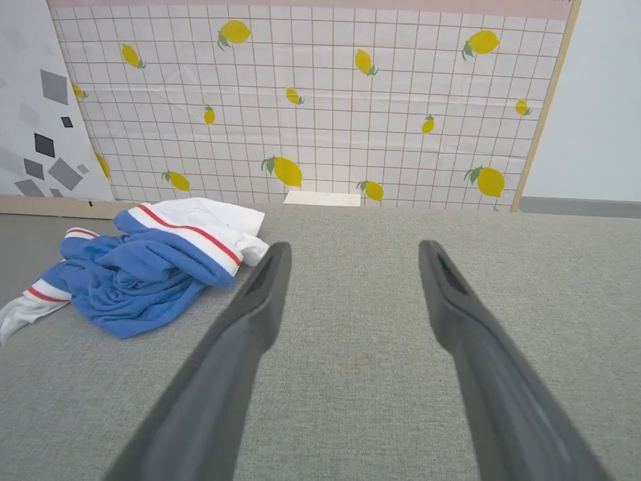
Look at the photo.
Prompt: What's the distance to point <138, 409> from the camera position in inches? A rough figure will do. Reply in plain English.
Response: Point <138, 409> lies at roughly 9 in from the camera.

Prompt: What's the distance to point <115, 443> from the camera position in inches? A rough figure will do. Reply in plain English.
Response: Point <115, 443> lies at roughly 8 in from the camera.

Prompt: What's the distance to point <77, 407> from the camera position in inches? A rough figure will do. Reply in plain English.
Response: Point <77, 407> lies at roughly 9 in from the camera.

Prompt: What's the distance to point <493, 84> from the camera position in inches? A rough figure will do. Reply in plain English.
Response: Point <493, 84> lies at roughly 28 in from the camera.

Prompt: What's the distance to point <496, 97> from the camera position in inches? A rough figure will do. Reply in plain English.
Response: Point <496, 97> lies at roughly 29 in from the camera.

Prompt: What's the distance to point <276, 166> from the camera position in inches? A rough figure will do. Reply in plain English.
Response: Point <276, 166> lies at roughly 35 in from the camera.

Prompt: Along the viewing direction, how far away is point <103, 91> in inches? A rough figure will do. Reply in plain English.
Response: The distance from the camera to point <103, 91> comes out to 33 in.

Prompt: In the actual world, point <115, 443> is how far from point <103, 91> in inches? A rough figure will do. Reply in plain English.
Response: Point <103, 91> lies at a distance from point <115, 443> of about 36 in.

